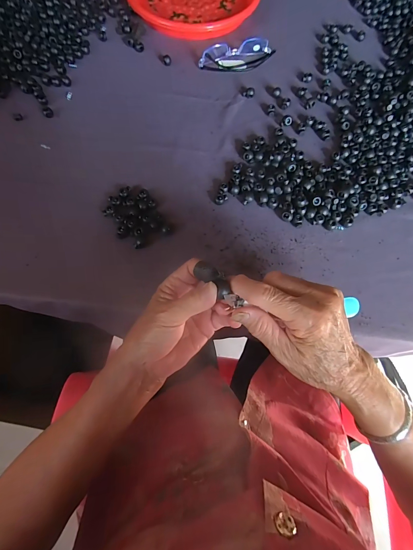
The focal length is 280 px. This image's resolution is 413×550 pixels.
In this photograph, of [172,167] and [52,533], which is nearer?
[52,533]

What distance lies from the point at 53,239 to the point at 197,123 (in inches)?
11.49

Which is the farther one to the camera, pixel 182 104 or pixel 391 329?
pixel 182 104

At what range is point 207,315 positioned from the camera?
11.14 inches

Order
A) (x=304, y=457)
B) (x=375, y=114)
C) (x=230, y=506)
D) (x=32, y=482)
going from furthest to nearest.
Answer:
(x=375, y=114), (x=304, y=457), (x=32, y=482), (x=230, y=506)

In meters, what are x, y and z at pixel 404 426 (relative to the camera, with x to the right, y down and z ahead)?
(0.174, 0.132, 0.244)

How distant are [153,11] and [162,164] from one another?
0.351m

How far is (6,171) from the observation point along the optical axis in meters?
0.419

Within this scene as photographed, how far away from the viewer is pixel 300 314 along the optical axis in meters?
0.215

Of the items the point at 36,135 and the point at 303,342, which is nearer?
the point at 303,342

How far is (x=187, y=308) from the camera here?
9.65 inches

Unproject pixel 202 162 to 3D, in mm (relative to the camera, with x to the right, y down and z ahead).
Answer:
(-7, -176, 437)

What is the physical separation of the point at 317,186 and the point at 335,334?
0.873 feet

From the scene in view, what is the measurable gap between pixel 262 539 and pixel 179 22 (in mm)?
749

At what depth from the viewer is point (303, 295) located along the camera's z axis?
8.88 inches

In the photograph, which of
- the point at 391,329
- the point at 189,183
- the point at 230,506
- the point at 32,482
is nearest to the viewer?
the point at 230,506

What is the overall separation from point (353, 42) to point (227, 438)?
0.712 metres

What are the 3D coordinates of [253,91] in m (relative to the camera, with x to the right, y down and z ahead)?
(0.080, -0.313, 0.475)

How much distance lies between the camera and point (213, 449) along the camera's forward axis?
0.291 m

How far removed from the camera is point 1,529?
23.0 centimetres

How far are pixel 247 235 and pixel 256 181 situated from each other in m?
0.086

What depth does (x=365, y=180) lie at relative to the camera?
41.7 cm

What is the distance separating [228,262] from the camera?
0.380 metres
